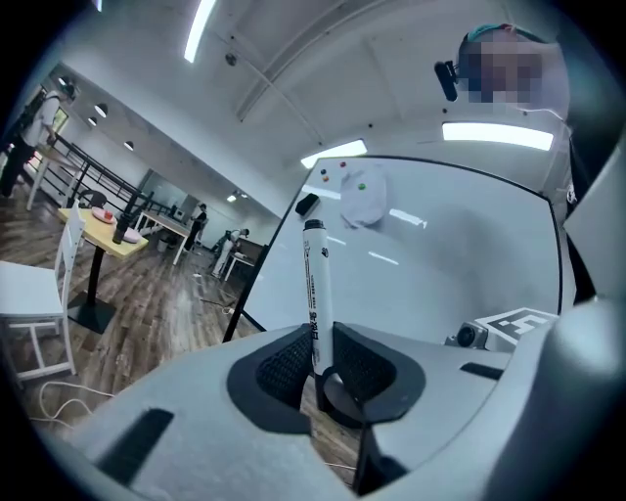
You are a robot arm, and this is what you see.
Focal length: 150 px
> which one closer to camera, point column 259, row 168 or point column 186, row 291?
point column 186, row 291
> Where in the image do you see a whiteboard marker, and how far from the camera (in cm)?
column 313, row 285, 10 cm
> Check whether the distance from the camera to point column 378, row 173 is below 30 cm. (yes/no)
No.
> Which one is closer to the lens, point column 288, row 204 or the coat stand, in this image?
No coat stand in view.
